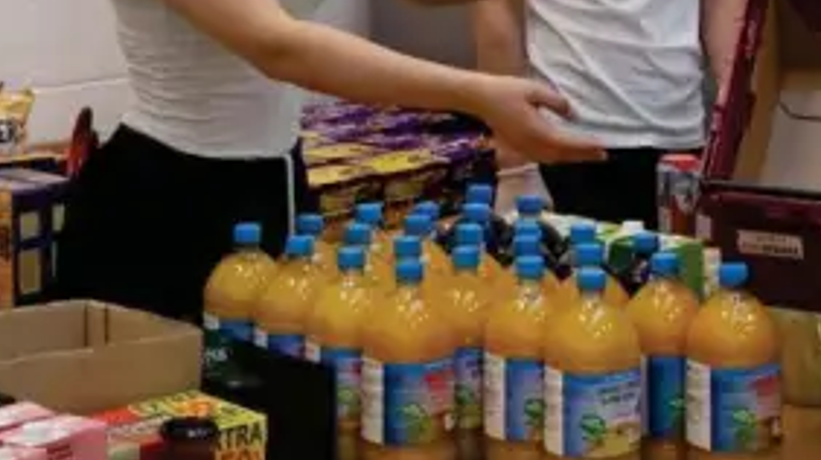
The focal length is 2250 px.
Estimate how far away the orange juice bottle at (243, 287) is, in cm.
262.5
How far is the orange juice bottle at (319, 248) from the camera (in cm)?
273.2
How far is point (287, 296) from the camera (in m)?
2.57
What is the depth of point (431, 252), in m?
2.66
